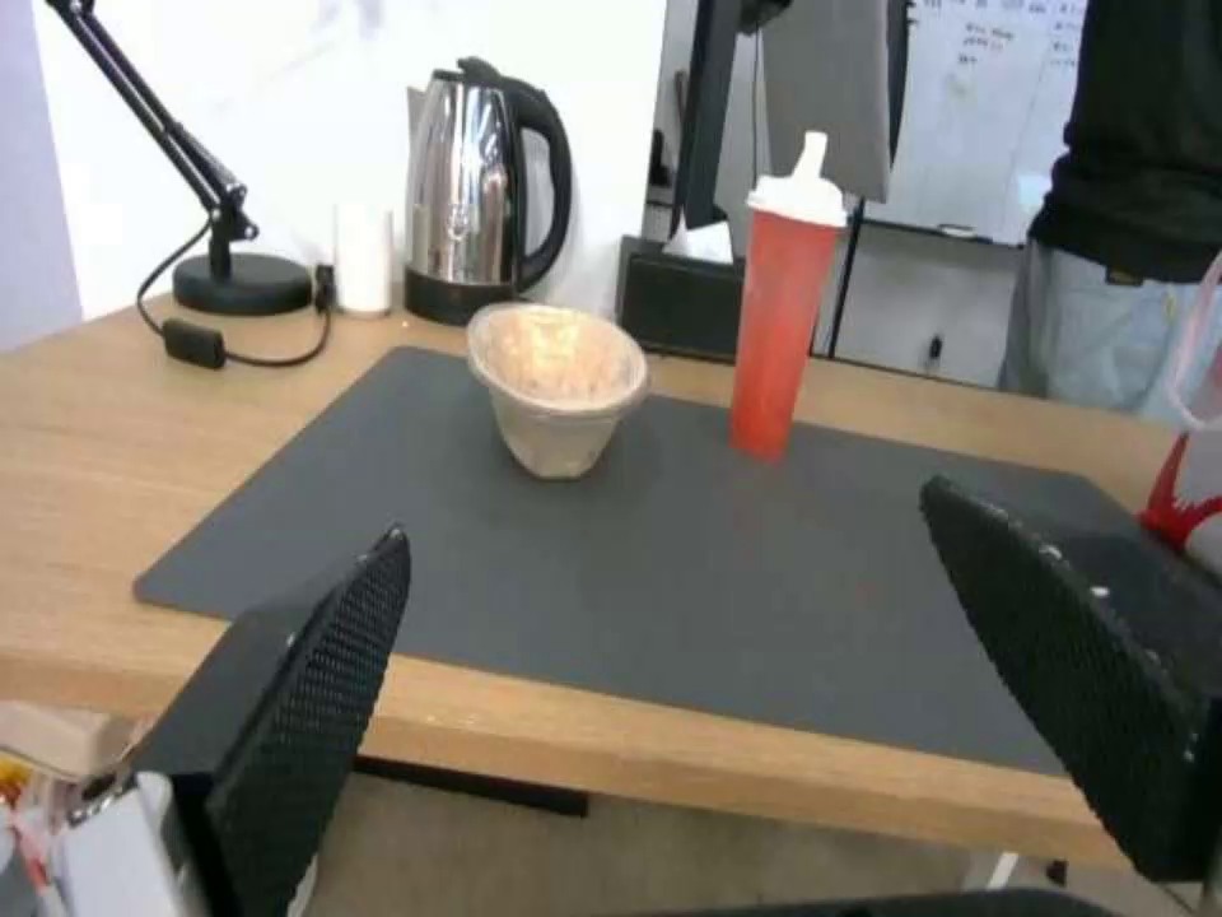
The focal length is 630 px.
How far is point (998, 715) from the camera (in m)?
0.36
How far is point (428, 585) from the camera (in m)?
0.38
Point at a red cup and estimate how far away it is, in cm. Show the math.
Location: (791, 252)
Edge pixels: (740, 329), (810, 343)
Span in the image = sqrt((810 - 740)^2 + (343 - 329)^2) = 71 px
True span ≈ 6.3 cm
Depth = focal length * true span / span in the image = 630 * 6.3 / 71 = 55.9 cm
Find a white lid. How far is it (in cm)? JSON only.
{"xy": [803, 195], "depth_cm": 52.9}
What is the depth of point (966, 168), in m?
2.73
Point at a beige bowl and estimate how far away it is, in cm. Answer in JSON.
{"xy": [561, 371], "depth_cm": 60.7}
